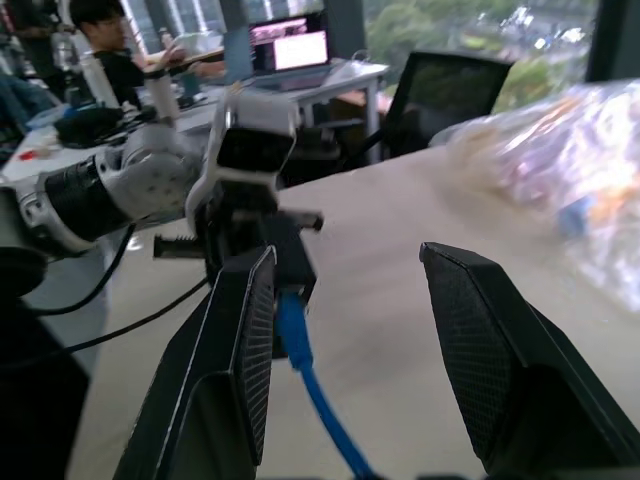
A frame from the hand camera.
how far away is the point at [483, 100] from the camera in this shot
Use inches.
The point at [483, 100] sits about 42.3 in away.
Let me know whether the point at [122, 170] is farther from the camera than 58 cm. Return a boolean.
False
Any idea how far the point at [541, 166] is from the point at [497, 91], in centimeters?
approx 68.7 cm
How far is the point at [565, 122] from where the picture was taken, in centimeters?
I'd say 50.6 cm.
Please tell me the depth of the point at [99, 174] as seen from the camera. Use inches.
Estimated at 11.3 in.
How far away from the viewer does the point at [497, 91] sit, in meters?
Its depth is about 1.050 m.
